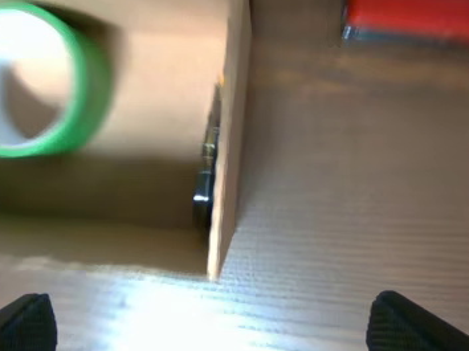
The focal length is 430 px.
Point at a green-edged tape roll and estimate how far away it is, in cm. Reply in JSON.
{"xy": [8, 31], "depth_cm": 26.6}
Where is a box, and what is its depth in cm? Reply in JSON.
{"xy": [88, 208], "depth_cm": 30.0}
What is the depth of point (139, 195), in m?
0.294
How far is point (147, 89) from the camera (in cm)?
29.1
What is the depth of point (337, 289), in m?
0.282
